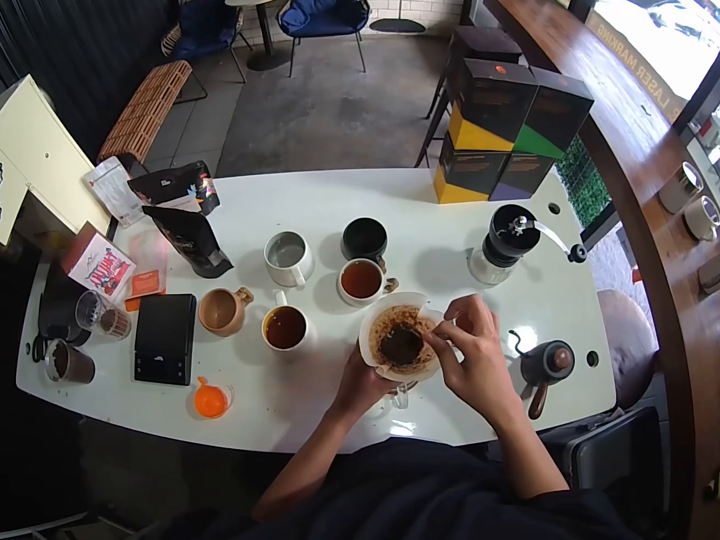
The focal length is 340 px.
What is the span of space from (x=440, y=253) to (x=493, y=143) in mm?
237

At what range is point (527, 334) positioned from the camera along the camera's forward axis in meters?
0.60

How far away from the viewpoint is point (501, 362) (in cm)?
33.7

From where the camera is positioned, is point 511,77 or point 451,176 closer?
point 511,77

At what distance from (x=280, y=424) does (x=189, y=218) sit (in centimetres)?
38.4

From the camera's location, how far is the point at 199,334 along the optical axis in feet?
1.99

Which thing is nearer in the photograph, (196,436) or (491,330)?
(491,330)

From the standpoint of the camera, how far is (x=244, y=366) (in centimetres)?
58.5

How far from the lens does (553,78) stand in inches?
17.40

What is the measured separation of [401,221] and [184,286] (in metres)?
0.48

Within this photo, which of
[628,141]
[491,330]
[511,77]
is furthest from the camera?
[628,141]

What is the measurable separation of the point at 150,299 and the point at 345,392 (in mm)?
452

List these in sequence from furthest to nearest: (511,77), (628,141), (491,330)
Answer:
(628,141), (511,77), (491,330)

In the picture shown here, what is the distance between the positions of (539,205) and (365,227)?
0.44 m

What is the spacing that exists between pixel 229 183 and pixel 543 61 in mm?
1007

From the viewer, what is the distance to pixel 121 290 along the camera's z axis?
63.2 centimetres

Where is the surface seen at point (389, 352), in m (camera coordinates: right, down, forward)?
(0.041, 0.114, 0.457)

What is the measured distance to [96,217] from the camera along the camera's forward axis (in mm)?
625

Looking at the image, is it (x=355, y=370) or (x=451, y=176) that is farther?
(x=451, y=176)

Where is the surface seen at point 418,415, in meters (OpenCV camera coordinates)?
(0.099, 0.252, 0.539)

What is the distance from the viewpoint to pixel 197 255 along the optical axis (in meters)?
0.58

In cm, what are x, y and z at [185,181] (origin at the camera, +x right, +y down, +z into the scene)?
(-37.1, -18.3, 63.2)

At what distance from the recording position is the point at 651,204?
52.8 cm
